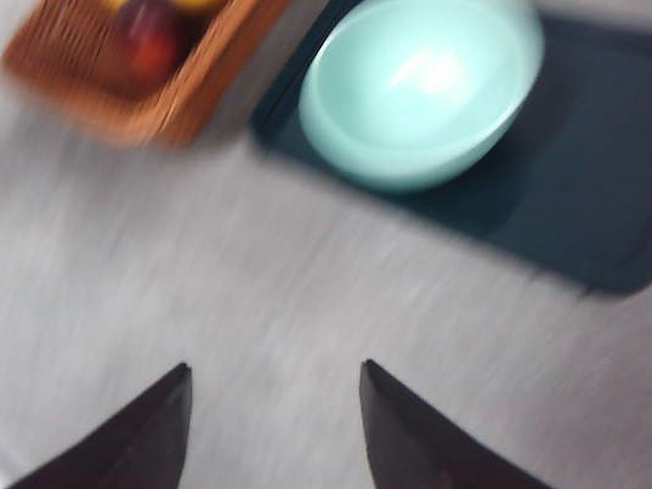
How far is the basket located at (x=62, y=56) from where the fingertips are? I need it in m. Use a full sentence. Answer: From the end effector fingertips to the basket located at (x=62, y=56) it is 0.425 m.
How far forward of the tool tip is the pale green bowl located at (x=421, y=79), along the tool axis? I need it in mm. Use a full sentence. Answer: Only counting the approach direction, the pale green bowl located at (x=421, y=79) is forward of the fingertip plane by 268 mm.
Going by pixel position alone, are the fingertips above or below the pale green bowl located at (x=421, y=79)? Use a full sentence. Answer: In the photo, the fingertips are below the pale green bowl located at (x=421, y=79).
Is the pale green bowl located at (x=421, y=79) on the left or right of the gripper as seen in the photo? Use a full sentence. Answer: With respect to the fingers, the pale green bowl located at (x=421, y=79) is located on the right.
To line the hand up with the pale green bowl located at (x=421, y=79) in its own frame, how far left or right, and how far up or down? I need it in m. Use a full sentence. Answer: The in-plane displacement from the gripper axis to the pale green bowl located at (x=421, y=79) amounts to 0.096 m to the right and 0.045 m up.
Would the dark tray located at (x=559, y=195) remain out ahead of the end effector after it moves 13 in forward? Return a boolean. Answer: False
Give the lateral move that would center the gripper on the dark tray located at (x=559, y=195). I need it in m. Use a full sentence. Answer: The left/right displacement of the dark tray located at (x=559, y=195) relative to the tool tip is 0.157 m to the right.
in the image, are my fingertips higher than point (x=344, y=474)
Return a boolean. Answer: True.
